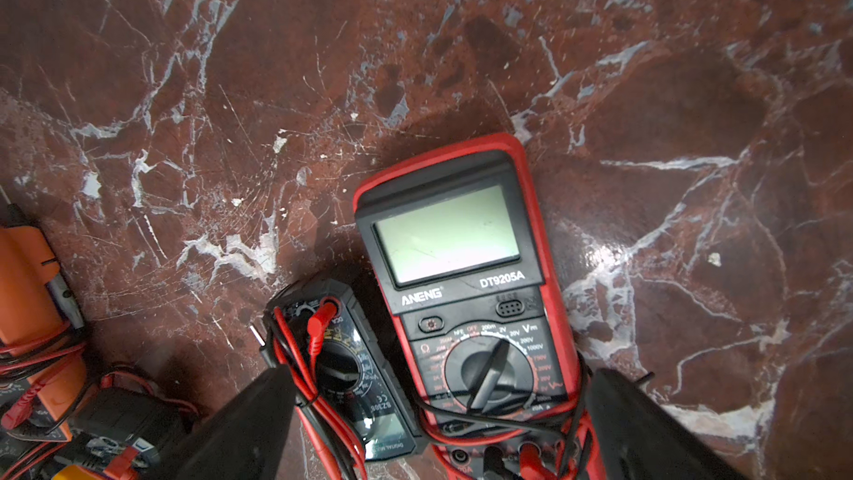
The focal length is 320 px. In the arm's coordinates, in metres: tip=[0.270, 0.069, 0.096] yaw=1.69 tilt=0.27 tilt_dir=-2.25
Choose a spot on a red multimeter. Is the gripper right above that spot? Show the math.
Red multimeter: pixel (466, 307)
Where the gripper would land: (463, 279)
Offset right in the image ≈ 0.002 m
Offset up in the image ≈ -0.014 m
Image right, in the arm's axes = (cos(yaw), sin(yaw)) = (cos(1.69), sin(1.69)) = (-0.119, 0.993)
Image up, in the arm's axes = (-sin(yaw), cos(yaw)) = (-0.993, -0.119)
Move = offset right × image right + offset up × image up = 0.002 × (-0.119, 0.993) + (-0.014) × (-0.993, -0.119) = (0.014, 0.004) m
Target = tip + move = (0.270, 0.069) + (0.014, 0.004) = (0.284, 0.073) m
Distance to move = √(0.014² + 0.004²) = 0.015 m
Lined up (within 0.02 m)? 0.015 < 0.02, so yes
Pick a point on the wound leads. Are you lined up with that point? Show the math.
Wound leads: pixel (485, 431)
Where the gripper would land: (463, 279)
Offset right in the image ≈ 0.015 m
Offset up in the image ≈ -0.075 m
Image right, in the arm's axes = (cos(yaw), sin(yaw)) = (cos(1.69), sin(1.69)) = (-0.119, 0.993)
Image up, in the arm's axes = (-sin(yaw), cos(yaw)) = (-0.993, -0.119)
Move = offset right × image right + offset up × image up = 0.015 × (-0.119, 0.993) + (-0.075) × (-0.993, -0.119) = (0.073, 0.024) m
Target = tip + move = (0.270, 0.069) + (0.073, 0.024) = (0.343, 0.093) m
Distance to move = √(0.073² + 0.024²) = 0.077 m
Lined up (within 0.02 m)? 0.077 ≥ 0.02, so no
